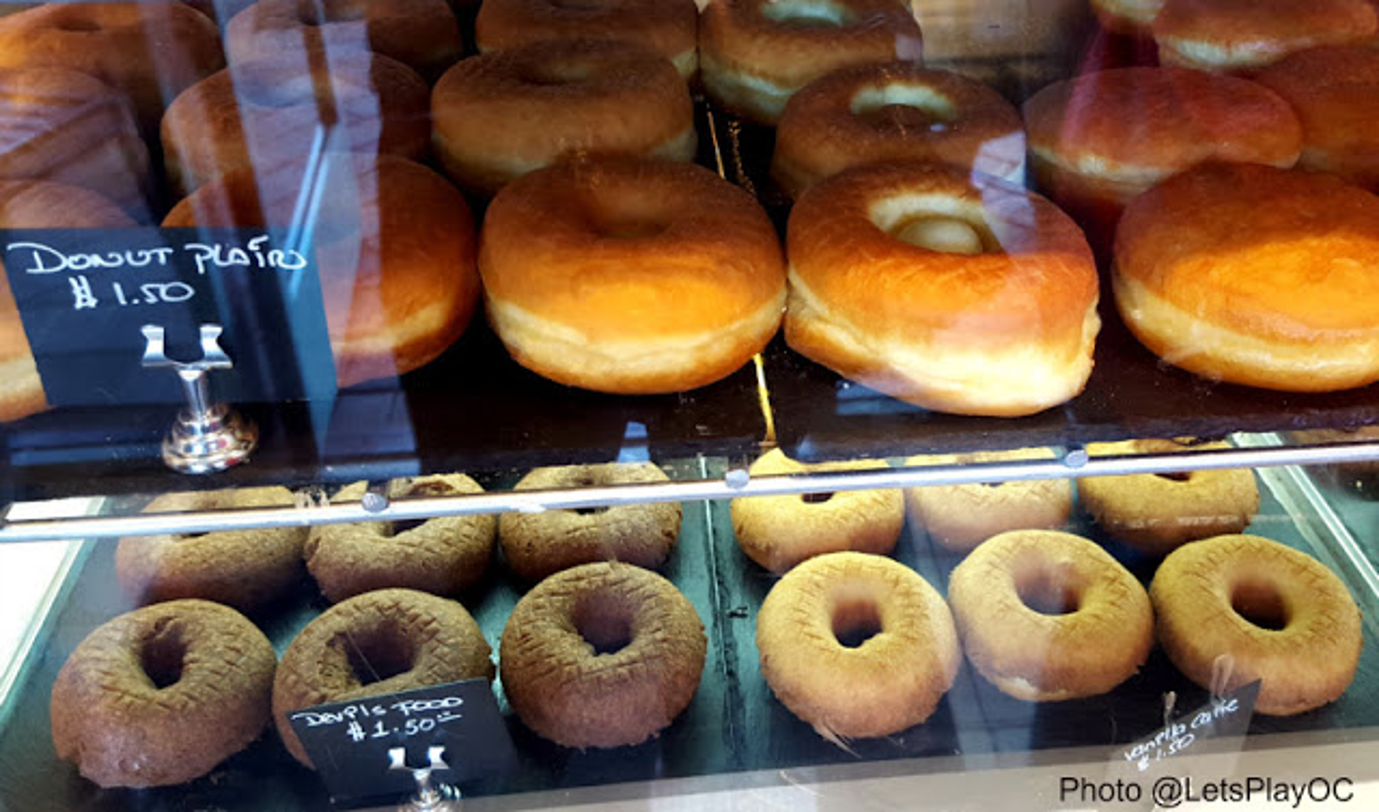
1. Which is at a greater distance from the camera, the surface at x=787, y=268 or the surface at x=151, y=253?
the surface at x=787, y=268
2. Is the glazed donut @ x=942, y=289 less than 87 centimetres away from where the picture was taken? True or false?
true
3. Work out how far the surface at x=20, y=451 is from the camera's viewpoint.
48.3 centimetres
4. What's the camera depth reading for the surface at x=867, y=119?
58.9 centimetres
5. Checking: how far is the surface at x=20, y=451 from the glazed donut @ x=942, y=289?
27.9 centimetres
